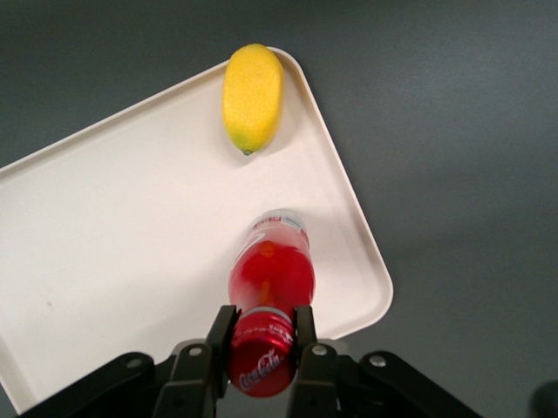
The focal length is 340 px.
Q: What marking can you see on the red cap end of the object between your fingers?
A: It has white, flowing script lettering on it.
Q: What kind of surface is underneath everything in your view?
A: A plain dark grey surface
Q: How far does the bottle at pixel (272, 270) sit from point (366, 195)? I need it in cm.
A: 16.2
Q: Estimate depth: point (316, 243). I need it in cm.
A: 30.7
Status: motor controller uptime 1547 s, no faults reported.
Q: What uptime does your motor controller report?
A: 1547 s
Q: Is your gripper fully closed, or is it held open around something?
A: Held open around something
